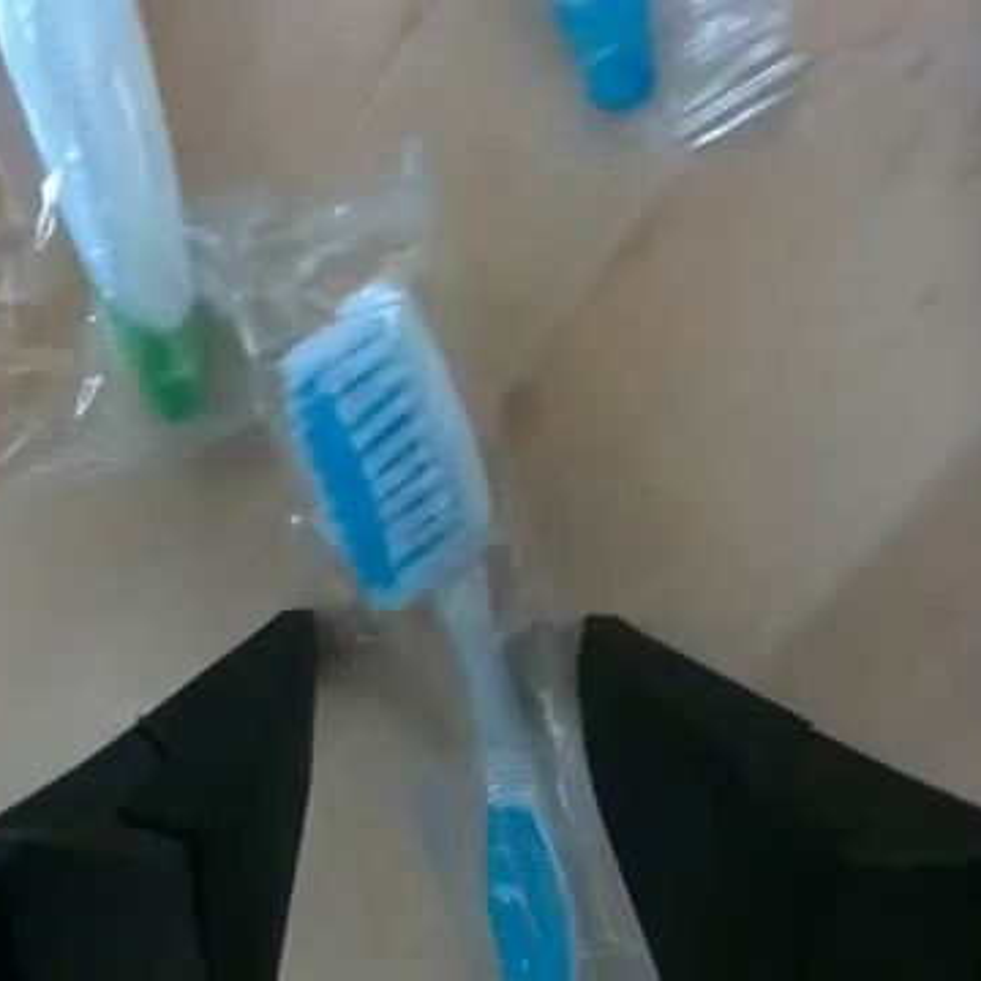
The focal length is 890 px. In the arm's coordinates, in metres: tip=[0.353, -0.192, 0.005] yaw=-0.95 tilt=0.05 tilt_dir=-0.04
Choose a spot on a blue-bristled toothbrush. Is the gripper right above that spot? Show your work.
Blue-bristled toothbrush: pixel (399, 519)
Going straight down, the gripper lands at: (445, 647)
Offset right in the picture ~ -0.006 m
Offset up in the picture ~ 0.020 m
Picture right, in the arm's axes = (cos(yaw), sin(yaw)) = (cos(-0.95), sin(-0.95)) = (0.582, -0.813)
Picture up, in the arm's axes = (-sin(yaw), cos(yaw)) = (0.813, 0.582)
Move = offset right * picture right + offset up * picture up = -0.006 * (0.582, -0.813) + 0.020 * (0.813, 0.582) = (0.013, 0.017) m
Target = tip + move = (0.353, -0.192) + (0.013, 0.017) = (0.366, -0.175) m
Length of the move = sqrt(0.013**2 + 0.017**2) = 0.021 m
Lined up (within 0.02 m)? 0.021 >= 0.02, so no
